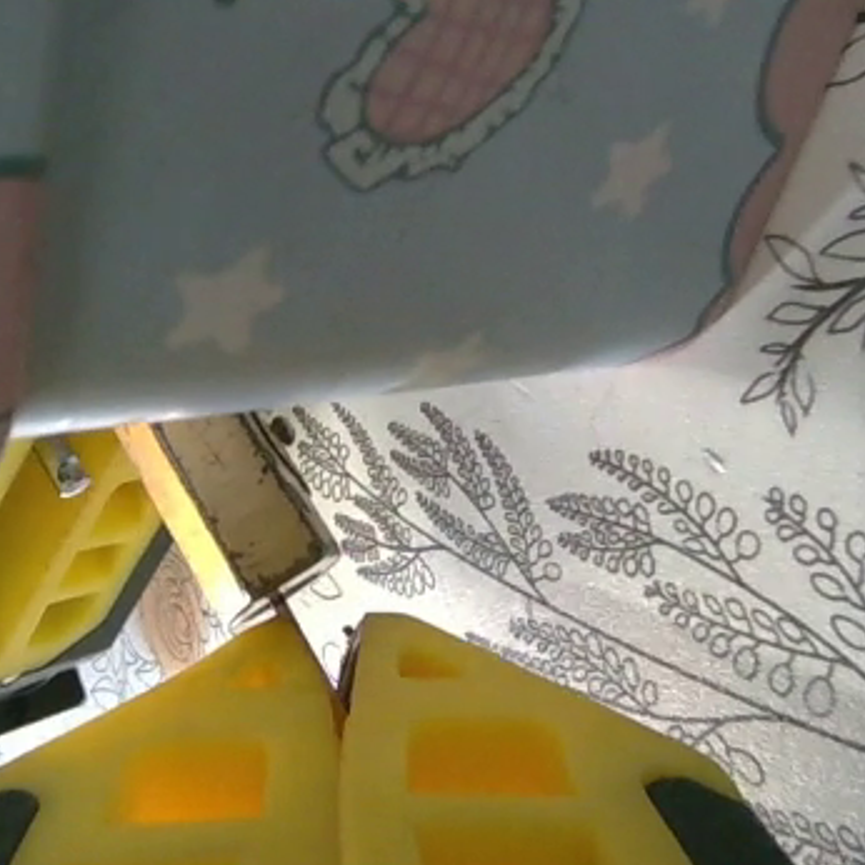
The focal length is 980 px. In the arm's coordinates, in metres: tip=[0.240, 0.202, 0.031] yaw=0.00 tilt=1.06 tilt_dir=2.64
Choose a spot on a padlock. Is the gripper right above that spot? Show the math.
Padlock: at (233, 508)
Going straight down, the gripper lands at: (505, 630)
Offset right in the picture ≈ -0.011 m
Offset up in the picture ≈ 0.015 m
Picture right, in the arm's axes = (cos(yaw), sin(yaw)) = (cos(0.00), sin(0.00)) = (1.000, 0.000)
Picture up, in the arm's axes = (-sin(yaw), cos(yaw)) = (0.000, 1.000)
Move = offset right × picture right + offset up × picture up = -0.011 × (1.000, 0.000) + 0.015 × (0.000, 1.000) = (-0.011, 0.015) m
Target = tip + move = (0.240, 0.202) + (-0.011, 0.015) = (0.229, 0.217) m
Length of the move = √((-0.011)² + 0.015²) = 0.019 m
Lined up (within 0.02 m)? 0.019 < 0.02, so yes
